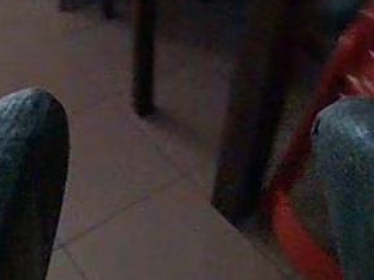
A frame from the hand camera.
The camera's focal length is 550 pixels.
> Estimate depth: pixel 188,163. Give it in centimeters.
Approximately 103.8 cm.
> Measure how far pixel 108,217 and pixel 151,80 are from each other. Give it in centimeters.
They're about 28.1 cm apart.
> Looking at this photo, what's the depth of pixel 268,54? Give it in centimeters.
70.7 cm, roughly.
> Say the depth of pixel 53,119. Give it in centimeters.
8.9 cm, roughly.
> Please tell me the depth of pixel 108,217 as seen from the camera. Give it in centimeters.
The depth is 94.8 cm.
